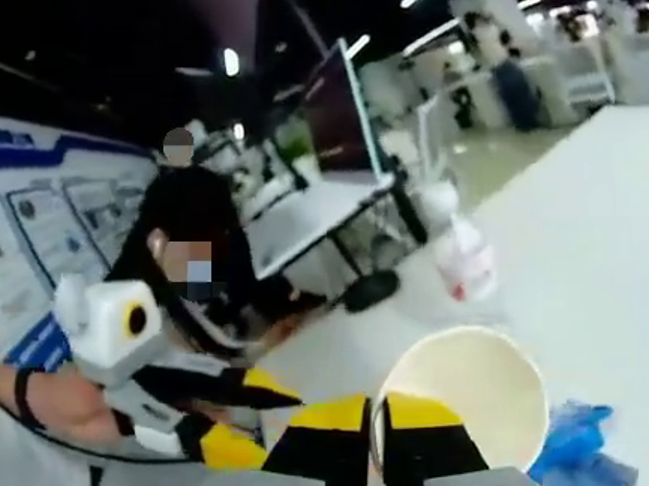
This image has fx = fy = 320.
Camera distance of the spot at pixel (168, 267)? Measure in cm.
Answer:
52.7 centimetres
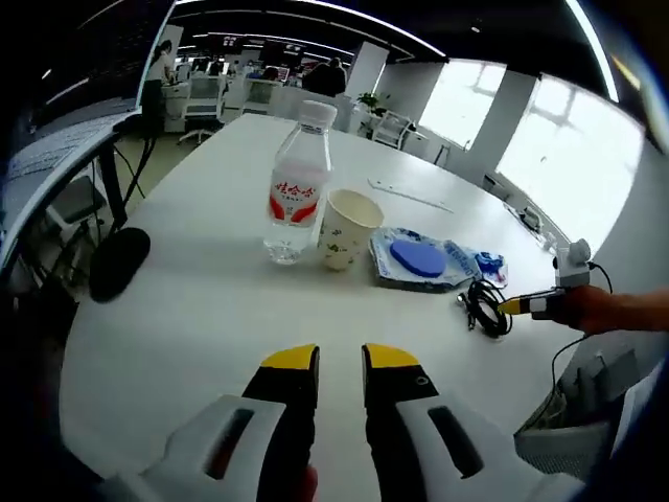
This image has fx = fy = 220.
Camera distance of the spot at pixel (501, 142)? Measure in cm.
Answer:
209.3 centimetres
